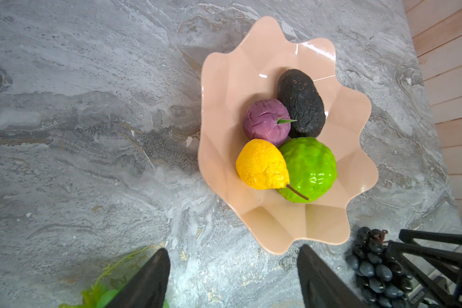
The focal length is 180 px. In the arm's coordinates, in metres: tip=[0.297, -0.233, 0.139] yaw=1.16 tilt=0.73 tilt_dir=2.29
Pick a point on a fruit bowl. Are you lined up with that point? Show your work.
Fruit bowl: pixel (226, 102)
Spot straight below the gripper: (194, 220)
Offset right in the picture ≈ 0.029 m
Offset up in the picture ≈ 0.131 m
Picture right, in the arm's axes = (cos(yaw), sin(yaw)) = (cos(1.16), sin(1.16)) = (0.399, 0.917)
Picture up, in the arm's axes = (-sin(yaw), cos(yaw)) = (-0.917, 0.399)
Move = offset right * picture right + offset up * picture up = 0.029 * (0.399, 0.917) + 0.131 * (-0.917, 0.399) = (-0.109, 0.079) m
Target = tip + move = (0.297, -0.233) + (-0.109, 0.079) = (0.188, -0.154) m
Length of the move = sqrt((-0.109)^2 + 0.079^2) = 0.135 m
Lined up (within 0.02 m)? 0.135 >= 0.02, so no
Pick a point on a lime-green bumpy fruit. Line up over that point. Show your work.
Lime-green bumpy fruit: pixel (308, 167)
Spot straight below the gripper: (194, 220)
Offset right in the picture ≈ 0.109 m
Offset up in the picture ≈ 0.055 m
Picture right, in the arm's axes = (cos(yaw), sin(yaw)) = (cos(1.16), sin(1.16)) = (0.399, 0.917)
Picture up, in the arm's axes = (-sin(yaw), cos(yaw)) = (-0.917, 0.399)
Move = offset right * picture right + offset up * picture up = 0.109 * (0.399, 0.917) + 0.055 * (-0.917, 0.399) = (-0.007, 0.122) m
Target = tip + move = (0.297, -0.233) + (-0.007, 0.122) = (0.290, -0.111) m
Length of the move = sqrt((-0.007)^2 + 0.122^2) = 0.122 m
Lined up already (within 0.02 m)? 0.122 >= 0.02, so no
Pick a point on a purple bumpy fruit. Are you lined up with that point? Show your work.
Purple bumpy fruit: pixel (266, 122)
Spot straight below the gripper: (194, 220)
Offset right in the picture ≈ 0.068 m
Offset up in the picture ≈ 0.103 m
Picture right, in the arm's axes = (cos(yaw), sin(yaw)) = (cos(1.16), sin(1.16)) = (0.399, 0.917)
Picture up, in the arm's axes = (-sin(yaw), cos(yaw)) = (-0.917, 0.399)
Move = offset right * picture right + offset up * picture up = 0.068 * (0.399, 0.917) + 0.103 * (-0.917, 0.399) = (-0.067, 0.103) m
Target = tip + move = (0.297, -0.233) + (-0.067, 0.103) = (0.230, -0.130) m
Length of the move = sqrt((-0.067)^2 + 0.103^2) = 0.123 m
Lined up (within 0.02 m)? 0.123 >= 0.02, so no
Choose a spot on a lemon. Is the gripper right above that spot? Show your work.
Lemon: pixel (258, 165)
Spot straight below the gripper: (194, 220)
Offset right in the picture ≈ 0.053 m
Offset up in the picture ≈ 0.057 m
Picture right, in the arm's axes = (cos(yaw), sin(yaw)) = (cos(1.16), sin(1.16)) = (0.399, 0.917)
Picture up, in the arm's axes = (-sin(yaw), cos(yaw)) = (-0.917, 0.399)
Move = offset right * picture right + offset up * picture up = 0.053 * (0.399, 0.917) + 0.057 * (-0.917, 0.399) = (-0.031, 0.071) m
Target = tip + move = (0.297, -0.233) + (-0.031, 0.071) = (0.266, -0.162) m
Length of the move = sqrt((-0.031)^2 + 0.071^2) = 0.077 m
Lined up (within 0.02 m)? 0.077 >= 0.02, so no
